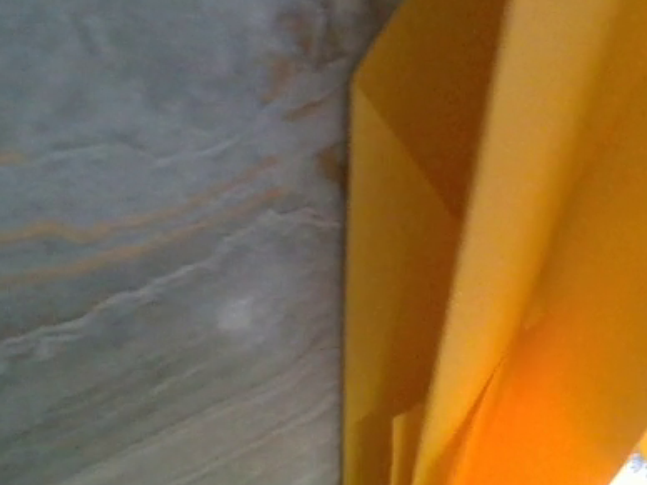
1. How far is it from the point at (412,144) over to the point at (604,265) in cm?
roughly 3.0 centimetres
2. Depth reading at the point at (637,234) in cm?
roughly 8.0 centimetres
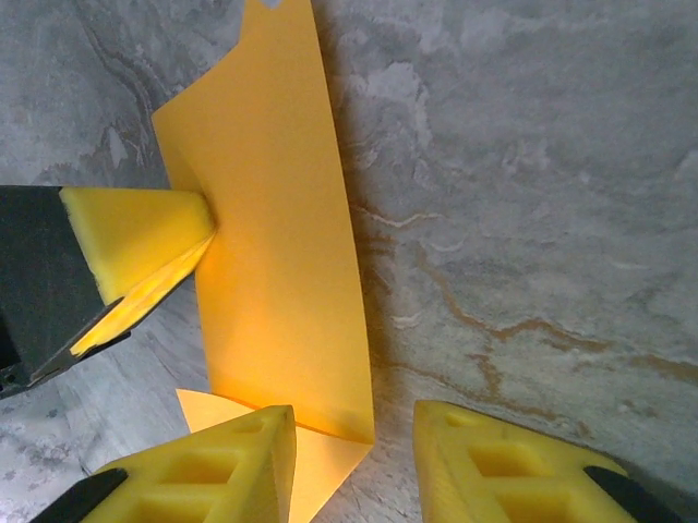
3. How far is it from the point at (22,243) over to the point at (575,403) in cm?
roughly 13.9 centimetres
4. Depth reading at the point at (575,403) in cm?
roughly 7.1 centimetres
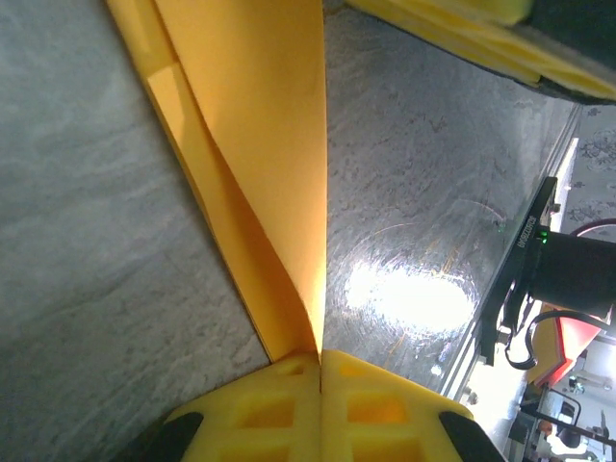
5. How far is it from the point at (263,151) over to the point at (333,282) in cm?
roughly 4.5 centimetres
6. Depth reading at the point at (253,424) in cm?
roughly 7.0 centimetres
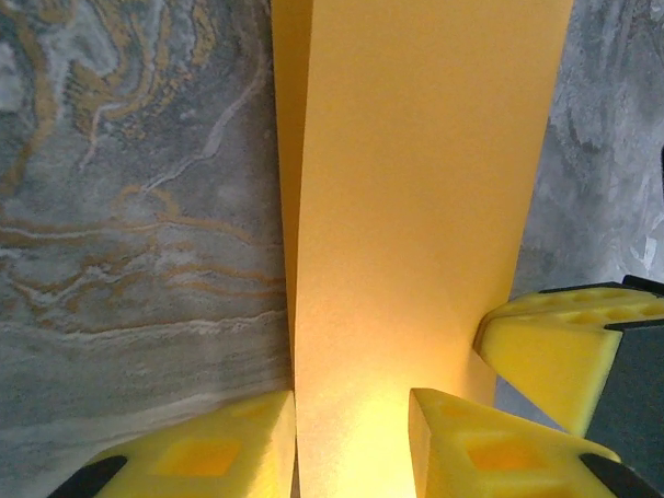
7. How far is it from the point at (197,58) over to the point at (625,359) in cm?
roughly 13.4 centimetres
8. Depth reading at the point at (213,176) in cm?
roughly 7.5 centimetres
